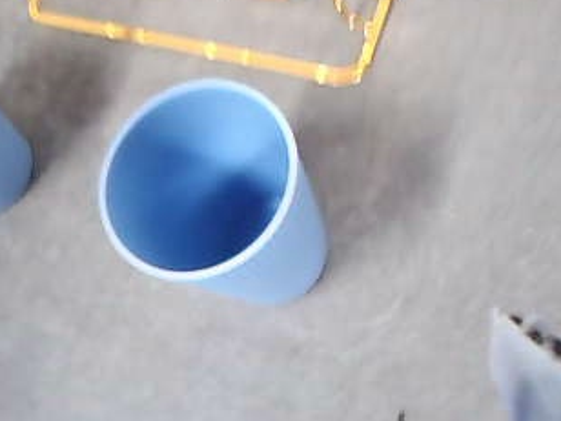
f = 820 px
Prompt: what depth is the point at (57, 263) at
No need to be exact.
Response: 444 mm

Prompt: Find the depth of the point at (541, 285). No need to be exact.
Response: 372 mm

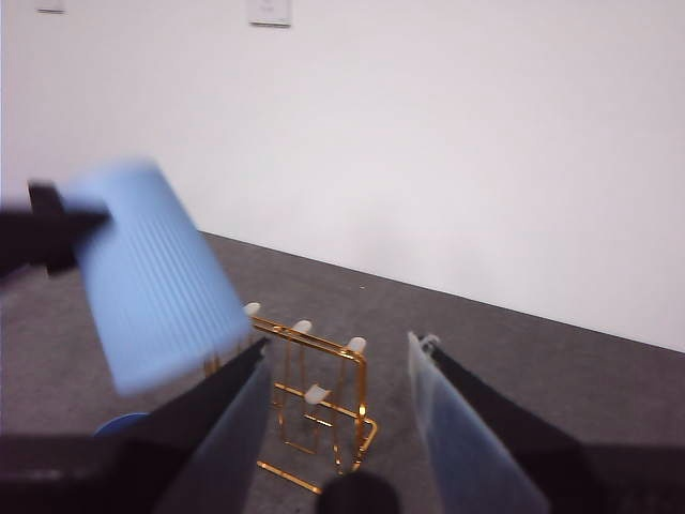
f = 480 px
Prompt: what depth is the point at (221, 20) at
No need to be exact.
Response: 874 mm

Prompt: Find the depth of the point at (582, 20). No need to be exact.
Response: 670 mm

